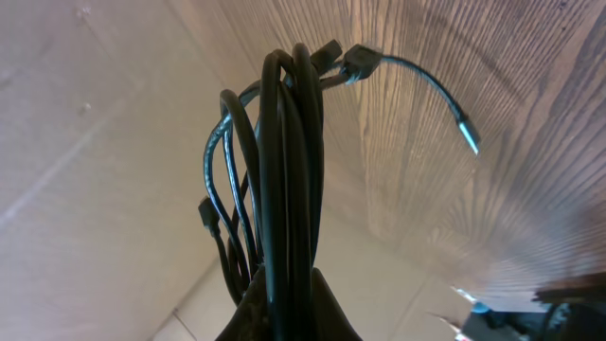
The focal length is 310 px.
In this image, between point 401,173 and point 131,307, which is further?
point 131,307

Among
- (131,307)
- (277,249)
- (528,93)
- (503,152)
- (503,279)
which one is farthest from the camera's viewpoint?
(131,307)

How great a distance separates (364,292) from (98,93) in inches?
36.21

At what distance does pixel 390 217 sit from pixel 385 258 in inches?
13.98

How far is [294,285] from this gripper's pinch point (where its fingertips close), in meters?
0.03

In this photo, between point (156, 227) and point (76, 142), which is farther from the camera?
point (156, 227)

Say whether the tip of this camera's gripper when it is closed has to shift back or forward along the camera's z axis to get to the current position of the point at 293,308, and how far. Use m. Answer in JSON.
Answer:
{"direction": "back", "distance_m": 0.026}

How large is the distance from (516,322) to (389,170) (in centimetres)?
336.9

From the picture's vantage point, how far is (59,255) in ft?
2.00

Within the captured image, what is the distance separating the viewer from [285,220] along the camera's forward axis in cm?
7.6

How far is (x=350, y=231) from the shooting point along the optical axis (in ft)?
3.63

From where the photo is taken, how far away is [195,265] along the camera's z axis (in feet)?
3.42

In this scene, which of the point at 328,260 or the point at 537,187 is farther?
the point at 328,260

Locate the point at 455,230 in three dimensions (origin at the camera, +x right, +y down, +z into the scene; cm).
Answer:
(28.3, 11.2, 55.6)

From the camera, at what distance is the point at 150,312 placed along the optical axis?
0.97 metres

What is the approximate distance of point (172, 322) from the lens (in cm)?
115.0

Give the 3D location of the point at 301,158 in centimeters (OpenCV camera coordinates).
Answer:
(0.0, -0.3, 8.1)

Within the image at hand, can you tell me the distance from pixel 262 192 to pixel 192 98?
25.72 inches

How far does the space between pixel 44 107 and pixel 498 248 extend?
0.75m

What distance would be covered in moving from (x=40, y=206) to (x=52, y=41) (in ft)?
0.94

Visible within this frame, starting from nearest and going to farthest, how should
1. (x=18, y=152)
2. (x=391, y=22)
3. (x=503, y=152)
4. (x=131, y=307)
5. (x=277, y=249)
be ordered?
(x=277, y=249) → (x=391, y=22) → (x=503, y=152) → (x=18, y=152) → (x=131, y=307)

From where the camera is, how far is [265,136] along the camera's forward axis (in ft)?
0.26

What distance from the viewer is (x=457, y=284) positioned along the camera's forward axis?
2.879 feet

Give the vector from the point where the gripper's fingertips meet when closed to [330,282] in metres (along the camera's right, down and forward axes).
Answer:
(0.105, 0.355, 0.958)

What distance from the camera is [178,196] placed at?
2.605 feet

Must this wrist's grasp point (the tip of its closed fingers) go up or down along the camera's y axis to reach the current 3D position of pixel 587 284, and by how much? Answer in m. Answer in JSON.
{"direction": "down", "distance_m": 0.125}

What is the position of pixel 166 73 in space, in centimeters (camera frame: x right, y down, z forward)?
(-25.9, -18.4, 59.0)
